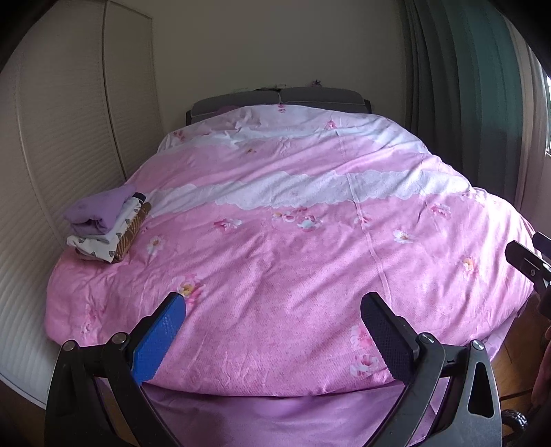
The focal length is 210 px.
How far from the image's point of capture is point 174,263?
41.1 centimetres

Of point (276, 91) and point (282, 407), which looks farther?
point (276, 91)

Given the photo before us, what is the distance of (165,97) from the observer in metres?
1.815

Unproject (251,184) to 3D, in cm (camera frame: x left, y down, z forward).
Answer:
(6.0, -14.0, 59.1)

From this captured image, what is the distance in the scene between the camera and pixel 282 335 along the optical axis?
11.47 inches

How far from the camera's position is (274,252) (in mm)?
421

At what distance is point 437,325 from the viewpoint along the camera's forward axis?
26.0 cm

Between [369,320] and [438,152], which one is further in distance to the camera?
[438,152]

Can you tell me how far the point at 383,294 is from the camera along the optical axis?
31.5 centimetres

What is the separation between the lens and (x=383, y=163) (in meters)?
0.636

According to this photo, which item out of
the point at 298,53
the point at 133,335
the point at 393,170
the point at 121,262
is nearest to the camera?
the point at 133,335

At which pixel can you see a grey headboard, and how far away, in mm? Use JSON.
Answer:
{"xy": [276, 100], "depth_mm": 1754}

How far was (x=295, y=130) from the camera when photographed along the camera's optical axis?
827 millimetres

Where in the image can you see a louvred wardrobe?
(52, 155)

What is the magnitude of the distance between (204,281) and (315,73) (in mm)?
2337

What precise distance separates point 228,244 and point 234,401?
12.28 inches

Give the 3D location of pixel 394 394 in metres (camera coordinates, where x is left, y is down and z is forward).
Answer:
(-0.196, 0.258, 0.224)

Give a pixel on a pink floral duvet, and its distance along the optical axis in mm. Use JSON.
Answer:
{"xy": [293, 258], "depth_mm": 404}

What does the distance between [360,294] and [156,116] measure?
2.528 meters

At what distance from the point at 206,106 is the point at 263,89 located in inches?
23.58
